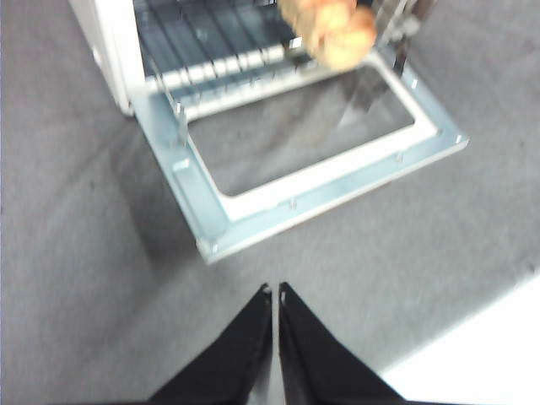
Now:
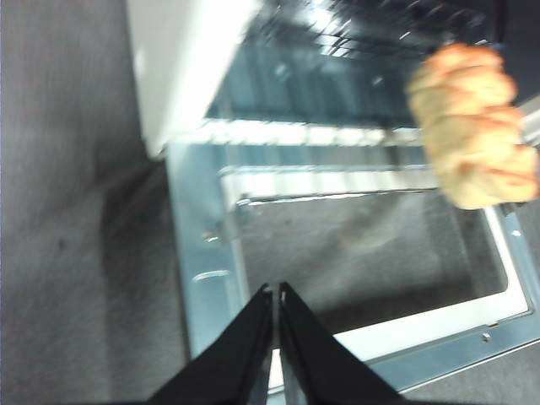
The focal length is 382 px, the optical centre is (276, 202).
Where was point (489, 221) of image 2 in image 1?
[392, 83]
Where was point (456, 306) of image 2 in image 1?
[370, 145]
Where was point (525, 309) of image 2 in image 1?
[434, 133]
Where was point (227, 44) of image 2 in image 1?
[122, 15]
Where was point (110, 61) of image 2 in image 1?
[86, 72]
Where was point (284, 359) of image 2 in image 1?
on the gripper
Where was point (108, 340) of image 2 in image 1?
[138, 229]
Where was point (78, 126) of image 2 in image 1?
[79, 116]
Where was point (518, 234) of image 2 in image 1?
[416, 81]
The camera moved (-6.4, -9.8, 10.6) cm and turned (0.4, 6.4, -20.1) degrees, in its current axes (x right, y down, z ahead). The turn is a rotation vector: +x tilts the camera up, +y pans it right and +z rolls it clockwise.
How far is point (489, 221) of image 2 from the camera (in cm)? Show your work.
Same point in image 1: (392, 83)
Lens distortion: small
With the camera's turn undone = (392, 83) rotated by (-0.4, -6.4, 20.1) degrees = (379, 128)
Shift in x = 379 - 489 = -110 px
Pixels from centre = 379 - 276 = 103 px
Depth = (focal length * move right - pixels from centre * move ahead) / shift = (382 * (-6.4) - 103 * 10.6) / (-110) = (-2444.8 - 1091.8) / (-110) = -3536.6 / (-110) = 32.2 cm
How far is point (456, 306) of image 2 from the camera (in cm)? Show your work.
Same point in image 1: (370, 145)
Lens distortion: small
With the camera's turn undone = (370, 145) rotated by (-0.4, -6.4, 20.1) degrees = (340, 177)
Shift in y = 177 - 306 = -129 px
Pixels from centre = 177 - 202 = -25 px
Depth = (focal length * move down - pixels from centre * move ahead) / shift = (382 * (-9.8) - (-25) * 10.6) / (-129) = (-3743.6 - (-265)) / (-129) = -3478.6 / (-129) = 27.0 cm
